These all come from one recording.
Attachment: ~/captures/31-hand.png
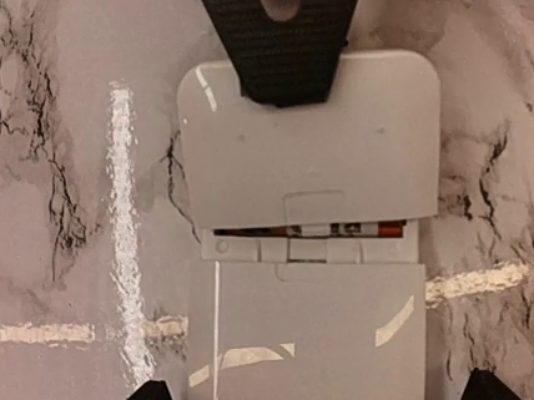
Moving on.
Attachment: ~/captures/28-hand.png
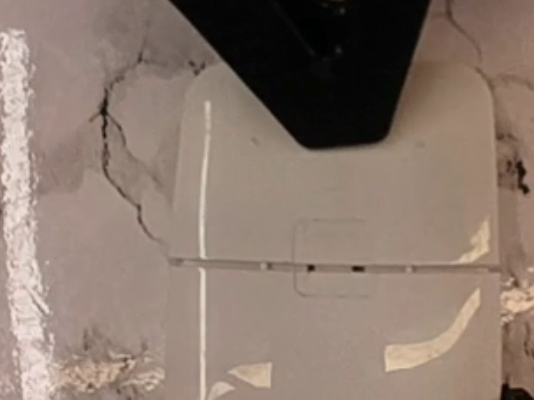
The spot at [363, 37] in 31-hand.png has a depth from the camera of 12.6 cm.
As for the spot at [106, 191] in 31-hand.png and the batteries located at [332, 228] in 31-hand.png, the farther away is the spot at [106, 191] in 31-hand.png.
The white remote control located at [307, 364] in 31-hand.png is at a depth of 9.0 cm.
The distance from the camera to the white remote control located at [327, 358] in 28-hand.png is 9.2 cm.
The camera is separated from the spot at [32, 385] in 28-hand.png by 10.9 cm.
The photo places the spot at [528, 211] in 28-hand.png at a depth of 11.3 cm.
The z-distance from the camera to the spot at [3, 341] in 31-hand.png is 11.6 cm.
